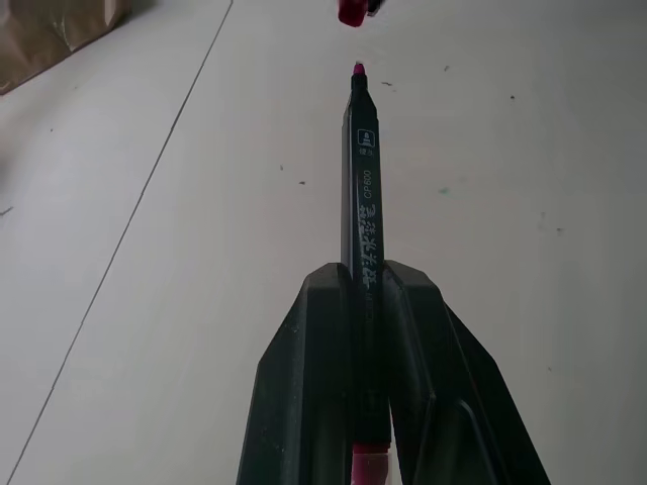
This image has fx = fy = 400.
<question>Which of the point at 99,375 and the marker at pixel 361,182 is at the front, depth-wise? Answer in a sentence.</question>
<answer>Comparing how far the point at 99,375 and the marker at pixel 361,182 are from the camera, the nearer is the marker at pixel 361,182.</answer>
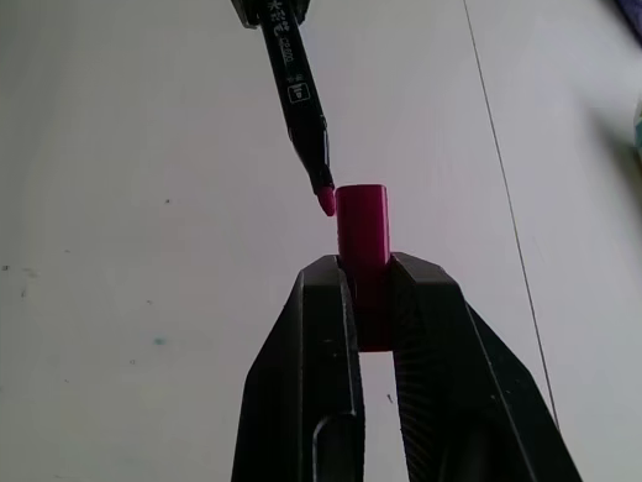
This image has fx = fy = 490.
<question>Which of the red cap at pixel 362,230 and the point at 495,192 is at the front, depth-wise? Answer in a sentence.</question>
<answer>Comparing how far the red cap at pixel 362,230 and the point at 495,192 are from the camera, the nearer is the red cap at pixel 362,230.</answer>
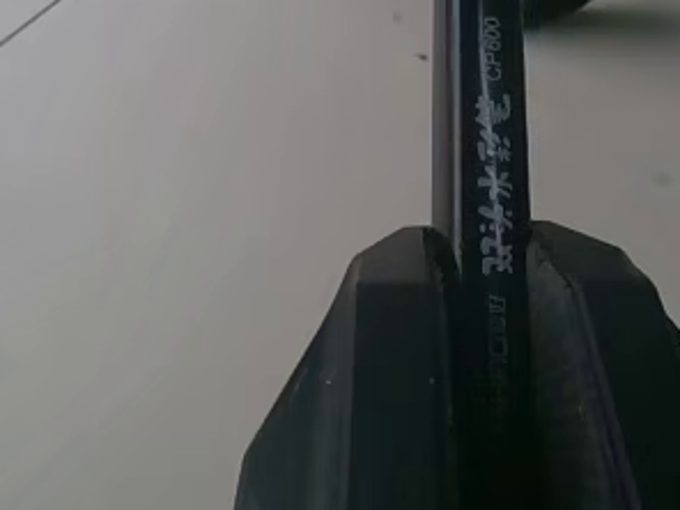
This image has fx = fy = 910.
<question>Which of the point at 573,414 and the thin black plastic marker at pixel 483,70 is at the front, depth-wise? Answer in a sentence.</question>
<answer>Comparing how far the point at 573,414 and the thin black plastic marker at pixel 483,70 are from the camera, the nearer is the point at 573,414.</answer>
